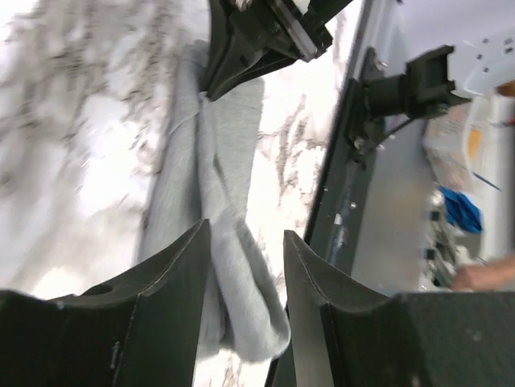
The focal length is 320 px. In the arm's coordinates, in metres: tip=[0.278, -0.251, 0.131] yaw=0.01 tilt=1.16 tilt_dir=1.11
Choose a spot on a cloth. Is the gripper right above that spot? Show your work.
Cloth: at (204, 179)
Spot straight below the gripper: (139, 232)
Offset right in the image ~ 0.041 m
Offset up in the image ~ 0.040 m
Image right, in the arm's axes = (cos(yaw), sin(yaw)) = (cos(0.01), sin(0.01)) = (1.000, 0.010)
Image up, in the arm's axes = (-sin(yaw), cos(yaw)) = (-0.010, 1.000)
Move = offset right * image right + offset up * image up = 0.041 * (1.000, 0.010) + 0.040 * (-0.010, 1.000) = (0.041, 0.040) m
New position = tip + move = (0.278, -0.251) + (0.041, 0.040) = (0.319, -0.211) m
Length of the move = sqrt(0.041**2 + 0.040**2) = 0.057 m
Lined up (within 0.02 m)? 0.057 >= 0.02, so no
